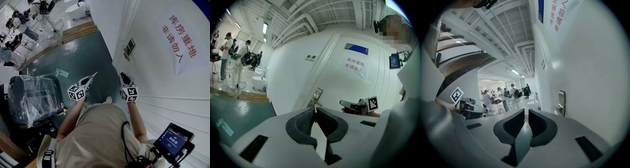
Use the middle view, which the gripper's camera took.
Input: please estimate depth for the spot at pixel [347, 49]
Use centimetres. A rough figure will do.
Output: It's about 48 centimetres away.
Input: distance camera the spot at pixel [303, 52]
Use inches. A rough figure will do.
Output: The camera is 33 inches from the spot at pixel [303, 52].
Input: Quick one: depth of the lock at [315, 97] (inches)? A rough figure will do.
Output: Around 21 inches.
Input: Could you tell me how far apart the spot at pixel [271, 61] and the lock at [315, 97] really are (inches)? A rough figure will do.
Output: ~163 inches
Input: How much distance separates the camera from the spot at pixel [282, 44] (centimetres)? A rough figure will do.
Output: Maybe 239 centimetres.
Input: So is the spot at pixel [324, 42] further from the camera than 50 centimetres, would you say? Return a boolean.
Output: True
